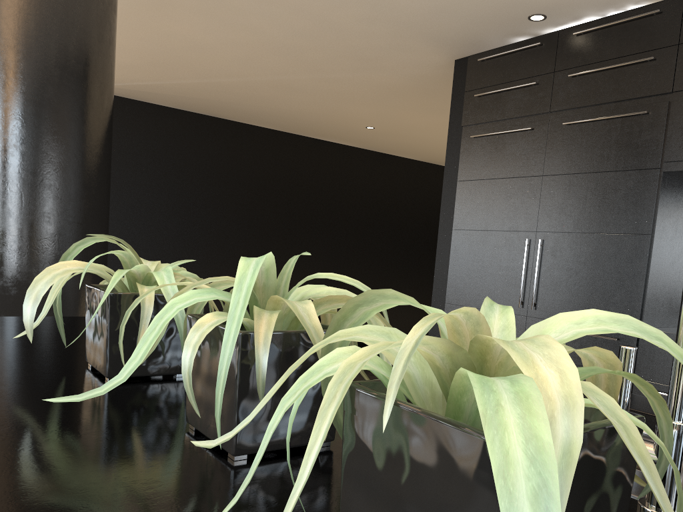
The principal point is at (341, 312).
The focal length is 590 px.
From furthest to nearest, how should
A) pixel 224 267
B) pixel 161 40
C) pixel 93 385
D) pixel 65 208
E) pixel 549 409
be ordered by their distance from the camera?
pixel 224 267 > pixel 161 40 > pixel 65 208 > pixel 93 385 > pixel 549 409

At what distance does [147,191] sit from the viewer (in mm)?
6450

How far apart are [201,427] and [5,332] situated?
853 millimetres

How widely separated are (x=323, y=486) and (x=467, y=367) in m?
0.28

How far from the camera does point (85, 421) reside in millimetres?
754

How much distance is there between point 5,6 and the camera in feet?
7.38

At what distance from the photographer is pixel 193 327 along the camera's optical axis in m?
0.65

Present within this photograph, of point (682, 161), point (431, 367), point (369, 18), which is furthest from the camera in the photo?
point (369, 18)

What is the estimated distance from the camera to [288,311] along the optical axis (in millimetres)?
703

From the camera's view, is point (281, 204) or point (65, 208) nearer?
point (65, 208)

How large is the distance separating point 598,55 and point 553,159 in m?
0.59

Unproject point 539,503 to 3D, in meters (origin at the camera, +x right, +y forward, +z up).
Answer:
(0.08, 0.24, -0.08)

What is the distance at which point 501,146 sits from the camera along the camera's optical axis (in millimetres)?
3856

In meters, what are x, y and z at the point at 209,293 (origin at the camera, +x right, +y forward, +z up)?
(-0.16, 0.71, 0.02)

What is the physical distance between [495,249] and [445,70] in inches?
61.0

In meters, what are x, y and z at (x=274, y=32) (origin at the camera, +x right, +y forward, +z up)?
(-0.45, 3.96, 1.89)

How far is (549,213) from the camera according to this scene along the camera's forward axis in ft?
11.7

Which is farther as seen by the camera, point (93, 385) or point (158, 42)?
point (158, 42)

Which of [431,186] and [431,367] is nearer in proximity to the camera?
[431,367]

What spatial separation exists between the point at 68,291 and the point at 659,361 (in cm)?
290

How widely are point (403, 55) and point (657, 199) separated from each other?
2.08 meters

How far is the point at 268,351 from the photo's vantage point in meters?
0.61

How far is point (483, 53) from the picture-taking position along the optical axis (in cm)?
398
